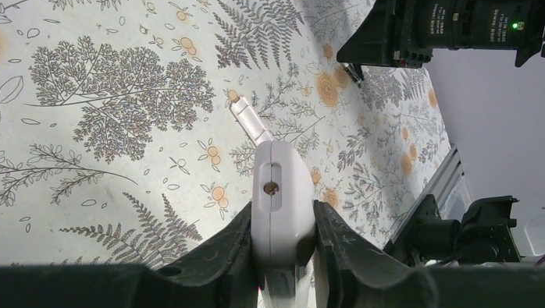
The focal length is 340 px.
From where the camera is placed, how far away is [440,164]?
0.656 meters

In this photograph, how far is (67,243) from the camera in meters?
0.214

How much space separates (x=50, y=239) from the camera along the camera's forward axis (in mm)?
209

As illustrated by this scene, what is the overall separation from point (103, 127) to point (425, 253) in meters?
0.466

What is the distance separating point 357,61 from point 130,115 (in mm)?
275

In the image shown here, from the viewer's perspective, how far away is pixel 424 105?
642 mm

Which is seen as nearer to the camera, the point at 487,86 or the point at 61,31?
the point at 61,31

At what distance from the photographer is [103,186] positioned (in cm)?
23.3

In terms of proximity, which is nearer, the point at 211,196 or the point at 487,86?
the point at 211,196

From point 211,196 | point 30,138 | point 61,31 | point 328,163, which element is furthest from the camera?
point 328,163

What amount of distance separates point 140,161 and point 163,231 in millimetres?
54

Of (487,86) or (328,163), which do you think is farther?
(487,86)

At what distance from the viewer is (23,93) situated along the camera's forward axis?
0.700ft

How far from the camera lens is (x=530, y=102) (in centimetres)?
61.2

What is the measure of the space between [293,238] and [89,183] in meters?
0.179

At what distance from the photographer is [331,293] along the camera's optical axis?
8.4cm

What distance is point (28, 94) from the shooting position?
0.215m

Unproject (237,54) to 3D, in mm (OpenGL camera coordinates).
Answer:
(-33, 97, -335)

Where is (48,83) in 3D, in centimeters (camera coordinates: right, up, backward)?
(-14.1, 4.5, -22.3)

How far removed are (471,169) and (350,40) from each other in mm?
514

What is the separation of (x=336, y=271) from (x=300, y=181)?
0.040 meters

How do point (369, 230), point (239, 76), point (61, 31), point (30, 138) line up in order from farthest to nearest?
point (369, 230)
point (239, 76)
point (61, 31)
point (30, 138)

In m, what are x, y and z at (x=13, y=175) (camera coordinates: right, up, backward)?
(-0.149, -0.012, -0.203)
